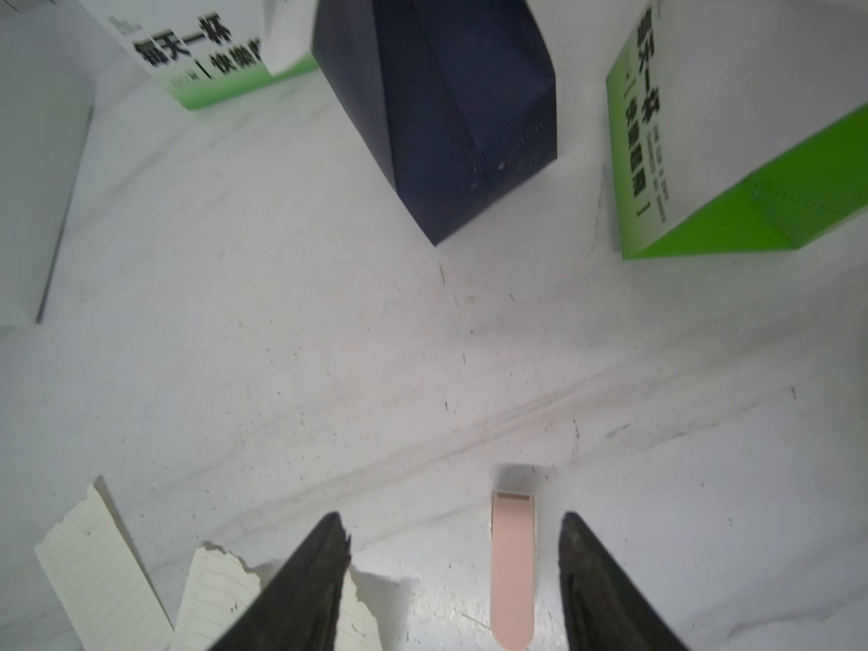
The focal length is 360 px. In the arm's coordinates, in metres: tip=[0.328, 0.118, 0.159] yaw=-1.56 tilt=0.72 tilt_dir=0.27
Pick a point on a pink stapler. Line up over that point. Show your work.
Pink stapler: pixel (512, 568)
Spot straight below the gripper: (501, 465)
Offset right in the picture ≈ 0.008 m
Offset up in the picture ≈ -0.046 m
Picture right, in the arm's axes = (cos(yaw), sin(yaw)) = (cos(-1.56), sin(-1.56)) = (0.011, -1.000)
Picture up, in the arm's axes = (-sin(yaw), cos(yaw)) = (1.000, 0.011)
Move = offset right × picture right + offset up × picture up = 0.008 × (0.011, -1.000) + (-0.046) × (1.000, 0.011) = (-0.046, -0.009) m
New position = tip + move = (0.328, 0.118) + (-0.046, -0.009) = (0.282, 0.109) m
Length of the move = √((-0.046)² + (-0.009)²) = 0.047 m
Lined up before moving (within 0.02 m)? 0.047 ≥ 0.02, so no
